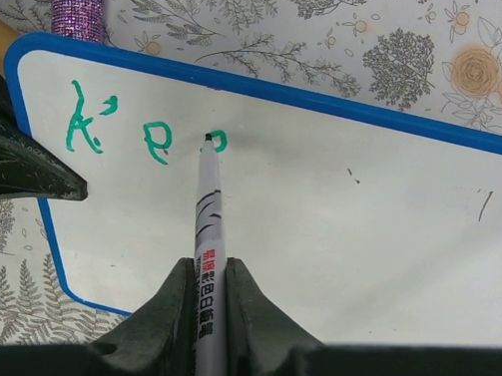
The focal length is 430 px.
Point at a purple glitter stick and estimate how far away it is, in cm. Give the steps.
Location: (77, 19)
Opposite edges: (51, 6), (101, 6)
Size in the image = 101 - 51 = 50 px
Physical size ≈ 3.4 cm
Depth = focal length * physical size / size in the image = 430 * 3.4 / 50 = 29.2 cm
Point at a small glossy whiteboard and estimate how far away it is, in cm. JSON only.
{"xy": [415, 234], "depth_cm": 20.2}
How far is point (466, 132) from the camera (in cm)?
16.3
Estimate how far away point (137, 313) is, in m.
0.094
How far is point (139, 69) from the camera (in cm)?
16.8
